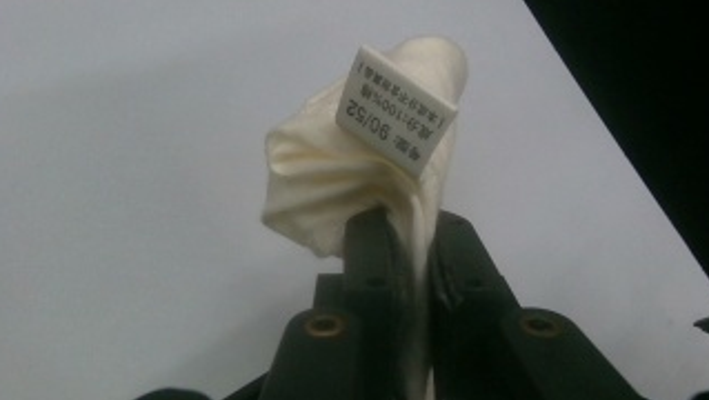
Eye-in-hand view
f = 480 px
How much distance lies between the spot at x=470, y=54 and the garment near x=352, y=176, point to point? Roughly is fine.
35 centimetres

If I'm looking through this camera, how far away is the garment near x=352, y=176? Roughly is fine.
11 centimetres

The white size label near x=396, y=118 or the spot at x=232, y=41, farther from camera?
The spot at x=232, y=41

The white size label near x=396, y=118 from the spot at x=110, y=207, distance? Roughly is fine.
20 centimetres

